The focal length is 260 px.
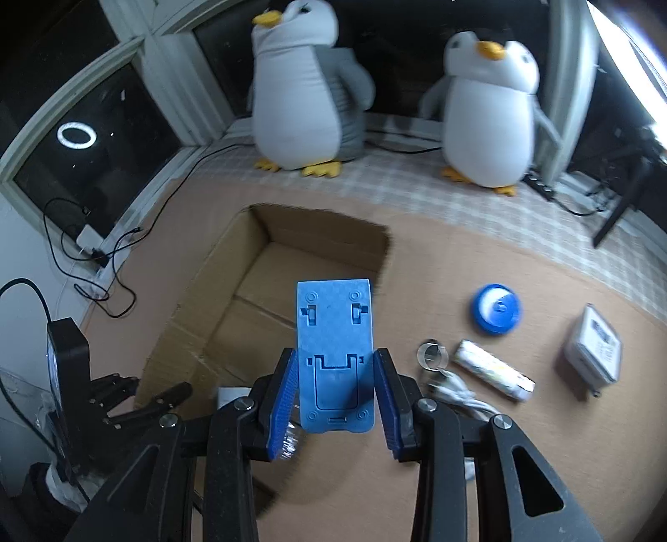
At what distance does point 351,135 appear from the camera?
0.315 meters

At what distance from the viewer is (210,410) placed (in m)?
0.220

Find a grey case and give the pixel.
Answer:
[593,345]

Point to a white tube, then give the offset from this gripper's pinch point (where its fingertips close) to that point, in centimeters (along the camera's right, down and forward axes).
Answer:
(492, 369), offset (13.3, 3.2, 5.3)

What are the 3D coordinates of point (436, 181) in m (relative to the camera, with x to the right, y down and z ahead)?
(0.135, -0.145, 0.304)

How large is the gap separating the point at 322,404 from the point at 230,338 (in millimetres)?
174

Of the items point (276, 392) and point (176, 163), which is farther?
point (176, 163)

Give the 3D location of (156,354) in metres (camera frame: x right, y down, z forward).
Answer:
(-0.174, 0.063, 0.201)

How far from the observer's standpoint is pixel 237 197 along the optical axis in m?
0.372

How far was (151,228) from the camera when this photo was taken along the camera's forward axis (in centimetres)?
40.4

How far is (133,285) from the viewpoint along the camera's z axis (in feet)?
1.133

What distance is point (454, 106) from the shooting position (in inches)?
8.43

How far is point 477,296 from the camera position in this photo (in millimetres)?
213

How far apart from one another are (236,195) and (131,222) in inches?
11.67

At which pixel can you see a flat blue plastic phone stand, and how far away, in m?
[335, 332], 0.123 m

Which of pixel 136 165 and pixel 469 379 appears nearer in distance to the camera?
pixel 469 379

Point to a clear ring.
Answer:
(432, 355)

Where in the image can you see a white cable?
(459, 396)

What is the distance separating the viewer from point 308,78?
0.791 ft

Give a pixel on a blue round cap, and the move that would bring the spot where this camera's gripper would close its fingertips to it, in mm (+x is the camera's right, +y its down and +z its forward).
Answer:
[496, 309], offset (146, -19, 73)

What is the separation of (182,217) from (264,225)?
0.738 ft

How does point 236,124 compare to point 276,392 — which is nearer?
point 276,392

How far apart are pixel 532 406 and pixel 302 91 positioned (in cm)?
43.0
